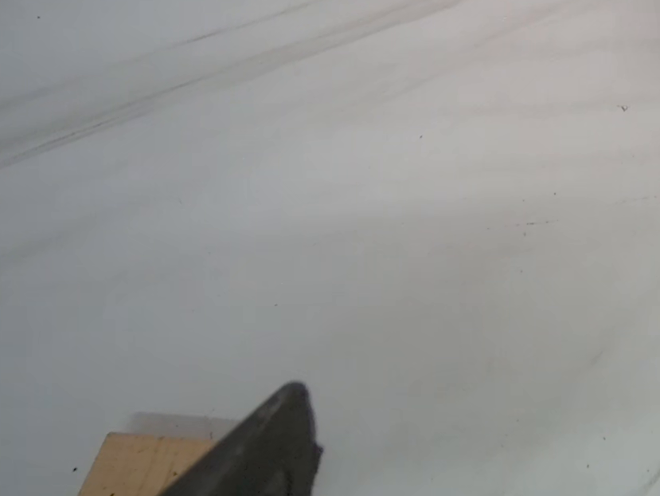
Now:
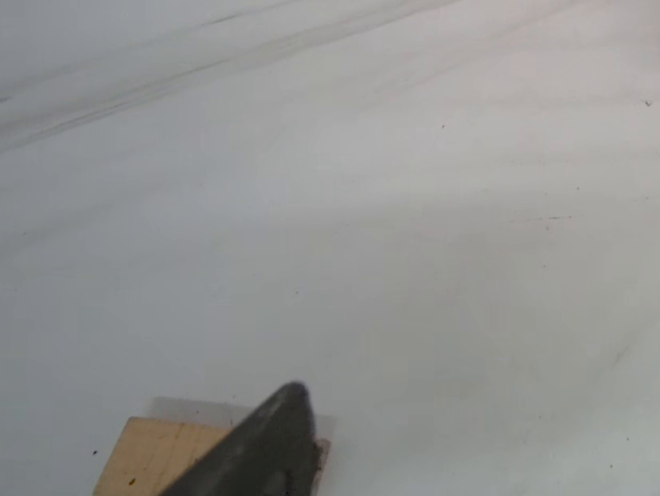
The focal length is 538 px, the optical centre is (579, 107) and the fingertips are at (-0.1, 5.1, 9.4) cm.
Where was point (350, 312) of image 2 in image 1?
[333, 321]
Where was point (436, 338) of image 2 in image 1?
[418, 344]
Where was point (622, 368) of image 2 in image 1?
[600, 369]
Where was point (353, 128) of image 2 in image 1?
[333, 141]
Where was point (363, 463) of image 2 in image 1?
[347, 470]
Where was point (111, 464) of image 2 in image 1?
[90, 480]
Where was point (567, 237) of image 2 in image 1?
[545, 241]
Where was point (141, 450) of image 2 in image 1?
[120, 466]
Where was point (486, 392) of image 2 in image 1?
[466, 397]
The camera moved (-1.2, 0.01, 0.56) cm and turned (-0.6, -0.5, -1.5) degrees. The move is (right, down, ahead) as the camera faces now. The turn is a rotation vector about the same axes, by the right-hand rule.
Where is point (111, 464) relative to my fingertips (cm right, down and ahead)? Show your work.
Same point in image 1: (90, 480)
Lens distortion: small, but non-square pixels can throw off triangulation
Depth by eye ≈ 20.1 cm
Right of the camera ≈ -17.5 cm
Down from the camera ≈ 12.5 cm
Offset = (right, down, depth) - fingertips = (-17.5, 12.5, 20.1) - (-0.1, 5.1, 9.4) = (-17.4, 7.4, 10.7) cm
Between the fingers? no
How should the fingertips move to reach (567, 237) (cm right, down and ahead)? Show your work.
Same point in image 1: (545, 241)
Lens distortion: small
With the camera's turn undone = (545, 241) rotated by (0.6, 0.5, 1.5) degrees = (546, 234)
Disparity in x = 546 - 567 = -21 px
Pixels from centre = 546 - 579 = -33 px
Depth = (focal length * move right - pixels from centre * move ahead) / disparity = (538 * (-1.2) - (-33) * 0.56) / (-21) = (-645.6 - (-18.48)) / (-21) = -627.12 / (-21) = 29.9 cm
Right of the camera ≈ -0.7 cm
Down from the camera ≈ 6.7 cm
Offset = (right, down, depth) - fingertips = (-0.7, 6.7, 29.9) - (-0.1, 5.1, 9.4) = (-0.6, 1.6, 20.5) cm
Between the fingers? no
